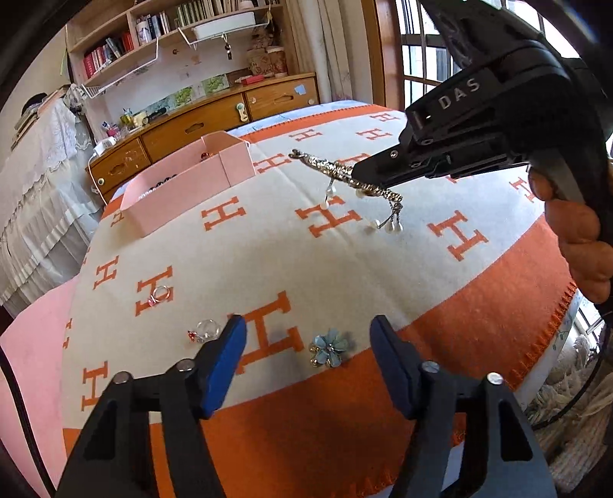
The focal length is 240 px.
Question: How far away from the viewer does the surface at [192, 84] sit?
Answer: The camera is 102.9 centimetres from the surface at [192, 84].

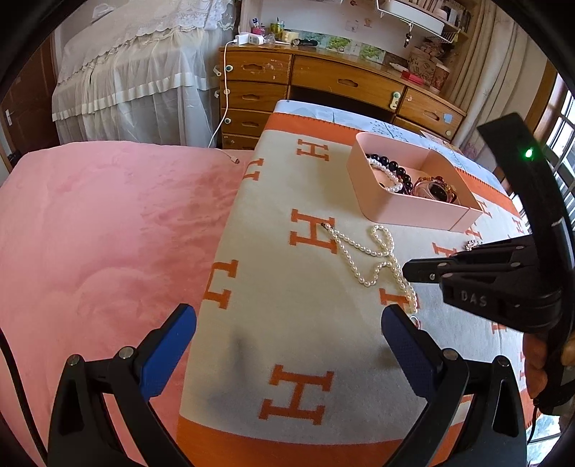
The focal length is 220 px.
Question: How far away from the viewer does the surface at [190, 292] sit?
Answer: The camera is 29.7 centimetres from the surface at [190, 292].

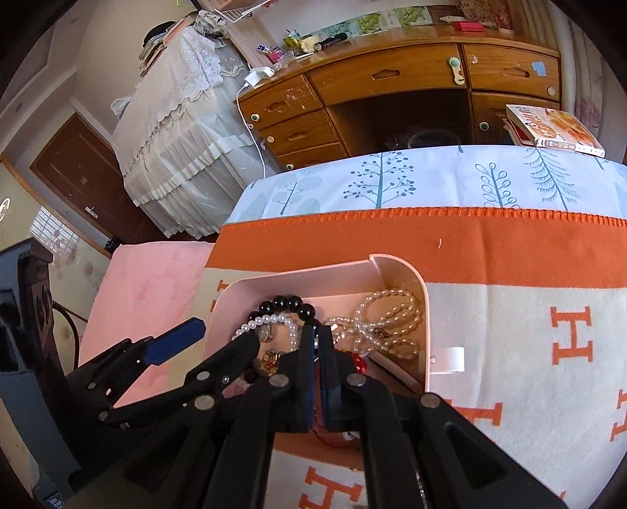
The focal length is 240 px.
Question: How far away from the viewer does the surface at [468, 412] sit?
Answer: The camera is 11.3 centimetres from the surface at [468, 412].

